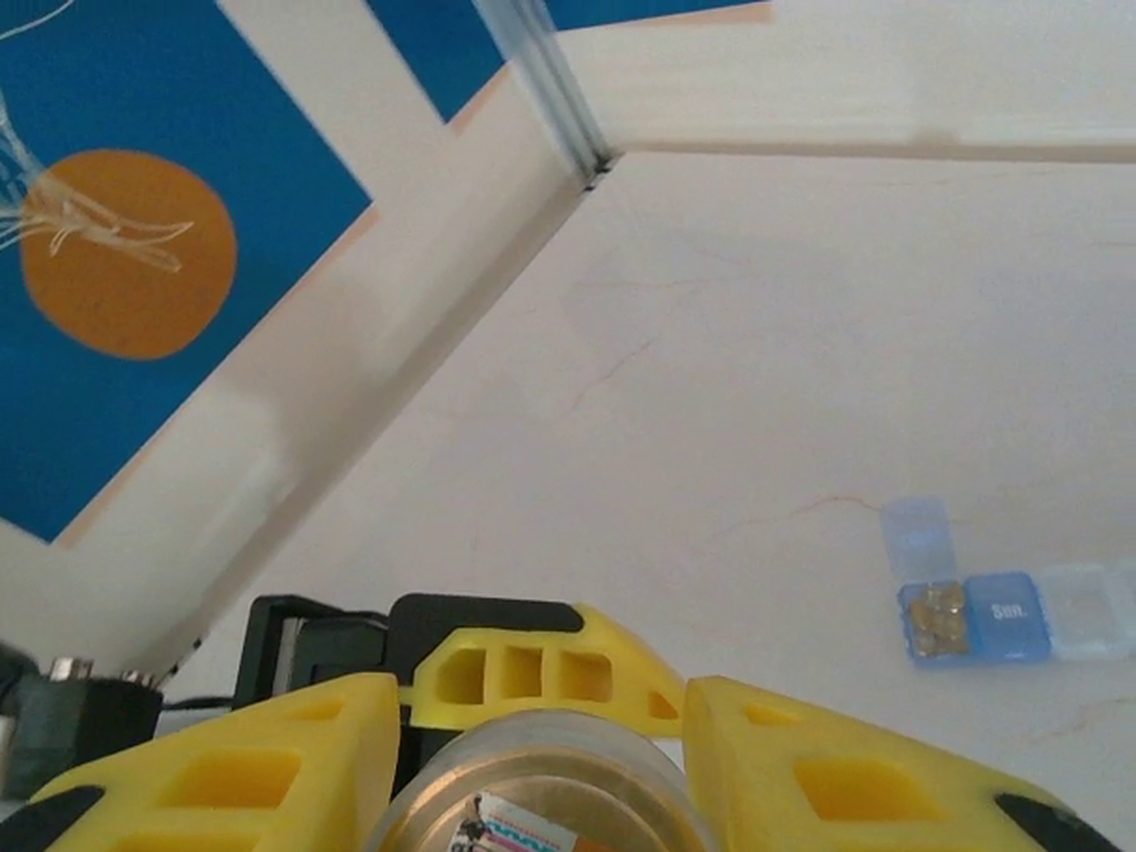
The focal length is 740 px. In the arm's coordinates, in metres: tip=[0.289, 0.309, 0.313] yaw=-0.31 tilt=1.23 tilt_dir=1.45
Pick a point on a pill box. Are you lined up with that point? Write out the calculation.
Pill box: at (996, 608)
Going straight down, the gripper lands at: (544, 710)
Gap right in the picture ≈ 0.089 m
Gap up in the picture ≈ 0.128 m
Picture right, in the arm's axes = (cos(yaw), sin(yaw)) = (cos(-0.31), sin(-0.31)) = (0.952, -0.305)
Picture up, in the arm's axes = (-sin(yaw), cos(yaw)) = (0.305, 0.952)
Move = gap right × picture right + gap up × picture up = 0.089 × (0.952, -0.305) + 0.128 × (0.305, 0.952) = (0.124, 0.095) m
Goal = tip + move = (0.289, 0.309) + (0.124, 0.095) = (0.413, 0.404) m
Length of the move = √(0.124² + 0.095²) = 0.156 m
Lined up (within 0.02 m)? 0.156 ≥ 0.02, so no
